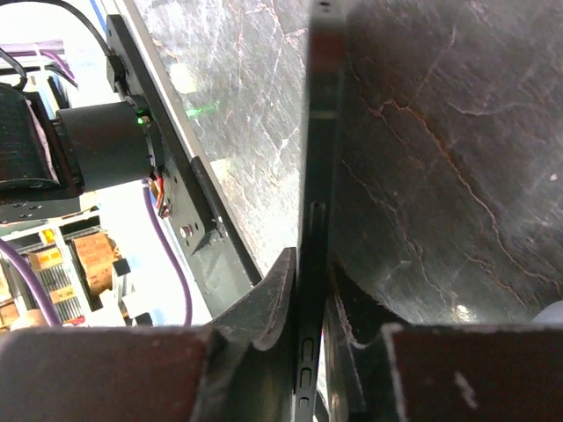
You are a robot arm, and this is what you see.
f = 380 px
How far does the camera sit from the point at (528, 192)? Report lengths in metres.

I'd say 0.089 m.

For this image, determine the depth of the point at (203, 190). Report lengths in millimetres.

It's roughly 277 mm from the lens.

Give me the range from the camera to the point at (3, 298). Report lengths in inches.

Estimated at 111.7 in.

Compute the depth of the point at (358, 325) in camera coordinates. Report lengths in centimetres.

That's 7.5 cm.

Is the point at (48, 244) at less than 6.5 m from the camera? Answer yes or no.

yes

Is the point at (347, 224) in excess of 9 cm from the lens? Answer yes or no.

yes

